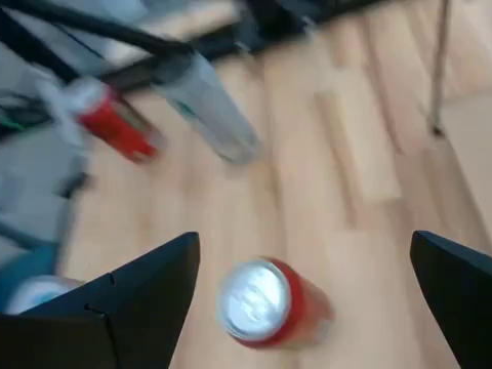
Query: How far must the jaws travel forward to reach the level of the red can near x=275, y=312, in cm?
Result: 8.5
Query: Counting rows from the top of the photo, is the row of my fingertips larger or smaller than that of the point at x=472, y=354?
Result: smaller
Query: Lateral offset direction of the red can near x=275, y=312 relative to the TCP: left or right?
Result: left
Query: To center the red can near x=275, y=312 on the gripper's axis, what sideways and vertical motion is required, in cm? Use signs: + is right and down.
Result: -1.3, 10.3
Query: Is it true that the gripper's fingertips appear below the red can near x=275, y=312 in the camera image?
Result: no
